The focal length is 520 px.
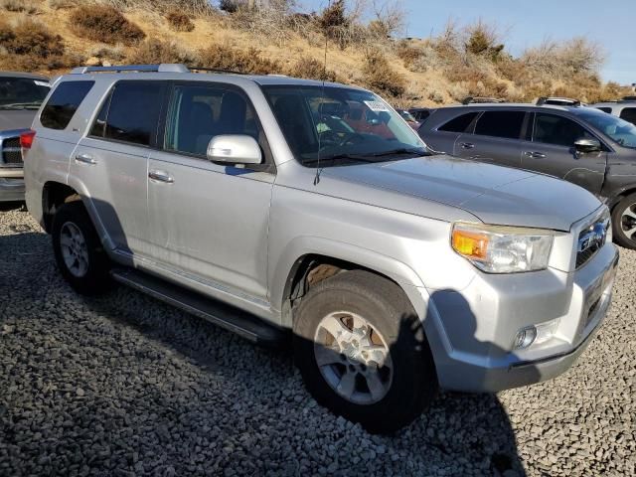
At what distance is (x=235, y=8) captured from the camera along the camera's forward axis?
93.6 feet

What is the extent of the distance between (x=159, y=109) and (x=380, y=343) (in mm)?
2409

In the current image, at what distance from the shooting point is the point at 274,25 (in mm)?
28172

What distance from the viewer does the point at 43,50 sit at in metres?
20.0

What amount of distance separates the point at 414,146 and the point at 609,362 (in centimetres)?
214

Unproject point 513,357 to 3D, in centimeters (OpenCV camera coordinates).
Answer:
(92, 56, 243)

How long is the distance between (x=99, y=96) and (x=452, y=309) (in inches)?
137

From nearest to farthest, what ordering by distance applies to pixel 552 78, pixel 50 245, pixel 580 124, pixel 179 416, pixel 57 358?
pixel 179 416 < pixel 57 358 < pixel 50 245 < pixel 580 124 < pixel 552 78

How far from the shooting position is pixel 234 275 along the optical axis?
3301mm

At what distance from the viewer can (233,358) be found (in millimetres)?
3684

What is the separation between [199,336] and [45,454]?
1505 millimetres

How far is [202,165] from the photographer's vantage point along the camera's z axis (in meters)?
3.40

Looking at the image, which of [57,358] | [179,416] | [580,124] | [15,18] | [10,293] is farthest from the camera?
[15,18]

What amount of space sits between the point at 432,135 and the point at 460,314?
20.1 ft

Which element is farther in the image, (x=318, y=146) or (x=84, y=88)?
(x=84, y=88)

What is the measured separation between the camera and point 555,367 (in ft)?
8.34

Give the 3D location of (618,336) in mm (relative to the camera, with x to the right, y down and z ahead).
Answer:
(2446, 797, 4195)

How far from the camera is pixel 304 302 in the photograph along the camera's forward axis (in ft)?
9.54

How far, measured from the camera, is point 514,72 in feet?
125

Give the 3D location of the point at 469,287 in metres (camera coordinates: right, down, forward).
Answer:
(0.69, 0.22, 2.34)

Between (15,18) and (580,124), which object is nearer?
(580,124)

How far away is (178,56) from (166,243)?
2047cm

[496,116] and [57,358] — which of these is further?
[496,116]
